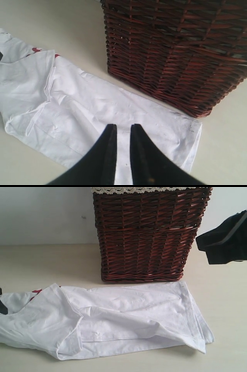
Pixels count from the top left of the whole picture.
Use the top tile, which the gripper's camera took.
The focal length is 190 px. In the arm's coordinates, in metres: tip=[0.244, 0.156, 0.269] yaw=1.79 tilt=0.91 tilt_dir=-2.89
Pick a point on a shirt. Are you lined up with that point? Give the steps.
Shirt: pixel (77, 100)
Spot straight below the gripper: (126, 182)
Error right in the picture ≈ -0.120 m
Error up in the picture ≈ 0.178 m
Picture right, in the arm's axes = (cos(yaw), sin(yaw)) = (cos(1.79), sin(1.79)) = (-0.217, 0.976)
Picture up, in the arm's axes = (-sin(yaw), cos(yaw)) = (-0.976, -0.217)
Move = error right × picture right + error up × picture up = -0.120 × (-0.217, 0.976) + 0.178 × (-0.976, -0.217) = (-0.148, -0.156) m
Target = tip + move = (0.244, 0.156) + (-0.148, -0.156) = (0.096, 0.000) m
Length of the move = √((-0.148)² + (-0.156)²) = 0.215 m
Lined up (within 0.02 m)? 0.215 ≥ 0.02, so no
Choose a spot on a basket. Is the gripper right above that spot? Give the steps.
Basket: pixel (177, 50)
Spot straight below the gripper: (126, 182)
Error right in the picture ≈ 0.087 m
Error up in the picture ≈ 0.183 m
Picture right, in the arm's axes = (cos(yaw), sin(yaw)) = (cos(1.79), sin(1.79)) = (-0.217, 0.976)
Picture up, in the arm's axes = (-sin(yaw), cos(yaw)) = (-0.976, -0.217)
Move = error right × picture right + error up × picture up = 0.087 × (-0.217, 0.976) + 0.183 × (-0.976, -0.217) = (-0.197, 0.045) m
Target = tip + move = (0.244, 0.156) + (-0.197, 0.045) = (0.047, 0.201) m
Length of the move = √((-0.197)² + 0.045²) = 0.202 m
Lined up (within 0.02 m)? 0.202 ≥ 0.02, so no
